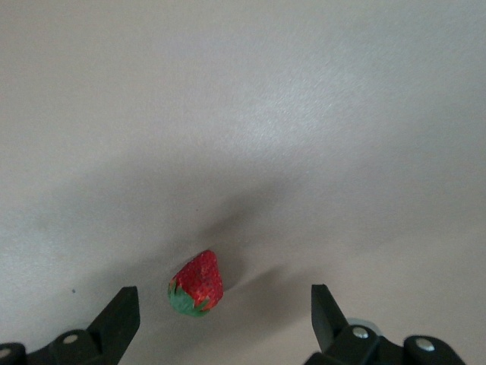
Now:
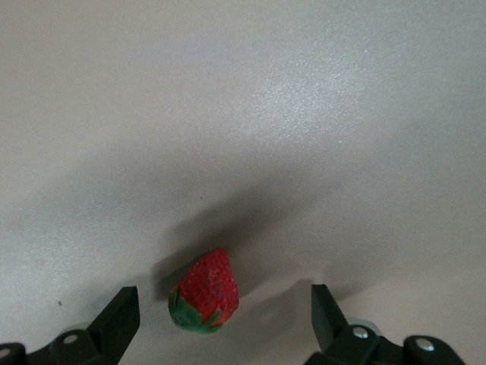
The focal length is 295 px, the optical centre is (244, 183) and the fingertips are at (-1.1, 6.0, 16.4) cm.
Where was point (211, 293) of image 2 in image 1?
[202, 284]
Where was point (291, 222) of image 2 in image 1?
[281, 221]
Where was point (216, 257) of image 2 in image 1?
[207, 257]
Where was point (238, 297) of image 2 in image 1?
[222, 290]
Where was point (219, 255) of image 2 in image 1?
[209, 256]
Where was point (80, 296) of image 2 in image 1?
[91, 285]
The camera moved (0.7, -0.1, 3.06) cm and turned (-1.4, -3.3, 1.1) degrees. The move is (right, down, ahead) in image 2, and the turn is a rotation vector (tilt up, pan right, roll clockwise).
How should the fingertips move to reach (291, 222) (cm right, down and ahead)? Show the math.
In image 1: (281, 221)
Lens distortion: small
Without the rotation = (281, 221) rotated by (1.4, 3.3, -1.1) degrees = (299, 213)
Shift in y = 213 - 222 = -9 px, too small to triangulate
Depth by eye ≈ 15.1 cm
Right of the camera = (x - centre x) * depth / focal length = (291 - 244) * 15.1 / 295 = 2.4 cm
Down from the camera = (y - centre y) * depth / focal length = (222 - 183) * 15.1 / 295 = 2.0 cm
Offset = (right, down, depth) - fingertips = (2.4, 2.0, 15.1) - (-1.1, 6.0, 16.4) = (3.5, -4.0, -1.3) cm
If I closed now, would that point be between the fingertips? no
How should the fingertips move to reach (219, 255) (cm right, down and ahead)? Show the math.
In image 1: (209, 256)
Lens distortion: small
Without the rotation = (209, 256) rotated by (1.4, 3.3, -1.1) degrees = (228, 249)
Shift in x = 228 - 219 = 9 px, too small to triangulate
Depth by eye ≈ 14.8 cm
Right of the camera = (x - centre x) * depth / focal length = (219 - 244) * 14.8 / 295 = -1.3 cm
Down from the camera = (y - centre y) * depth / focal length = (255 - 183) * 14.8 / 295 = 3.6 cm
Offset = (right, down, depth) - fingertips = (-1.3, 3.6, 14.8) - (-1.1, 6.0, 16.4) = (-0.2, -2.4, -1.6) cm
If I closed now, would that point be between the fingertips? no
